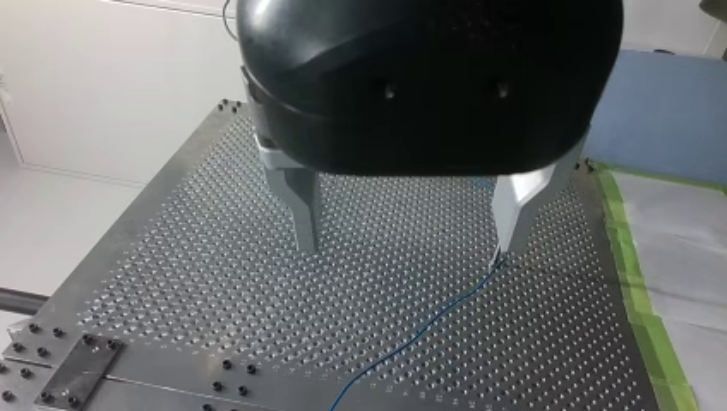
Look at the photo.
[request] How far is the surface at (609, 137) from where the picture was taken?
A. 71 centimetres
B. 122 centimetres
[reply] B. 122 centimetres
[request] Of the two, the surface at (691, 120) and the surface at (78, 223), which one is farther back?
A. the surface at (691, 120)
B. the surface at (78, 223)
[reply] B. the surface at (78, 223)
[request] Which has the larger distance to the camera, the surface at (33, 245) or the surface at (117, 291)?
A. the surface at (117, 291)
B. the surface at (33, 245)
[reply] B. the surface at (33, 245)
[request] Could you estimate how far the surface at (398, 211) is from the camera?
A. 29 centimetres
B. 16 centimetres
C. 91 centimetres
D. 51 centimetres
[reply] C. 91 centimetres
[request] Give the depth of the surface at (465, 189) relative to the camera.
A. 226 centimetres
B. 98 centimetres
C. 149 centimetres
[reply] B. 98 centimetres
